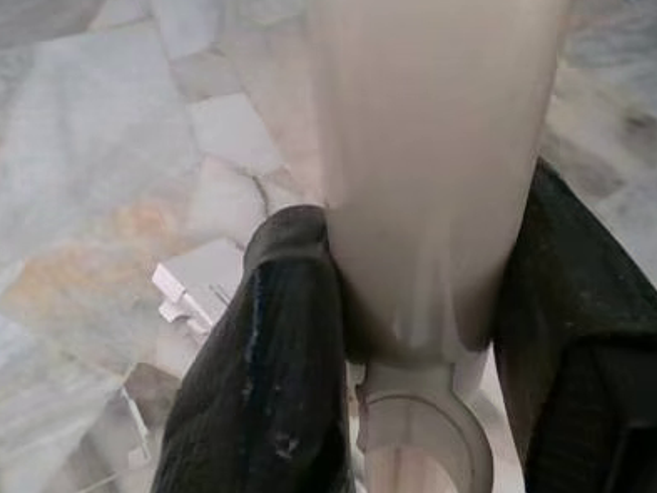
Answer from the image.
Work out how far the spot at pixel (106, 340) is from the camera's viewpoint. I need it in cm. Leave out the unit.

88.1

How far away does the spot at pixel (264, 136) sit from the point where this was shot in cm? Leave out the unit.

109.8

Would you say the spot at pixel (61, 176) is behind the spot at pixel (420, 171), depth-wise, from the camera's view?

Yes

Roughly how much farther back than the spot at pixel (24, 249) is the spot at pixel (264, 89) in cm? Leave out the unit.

20.6

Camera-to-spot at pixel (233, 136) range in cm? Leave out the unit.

109.6

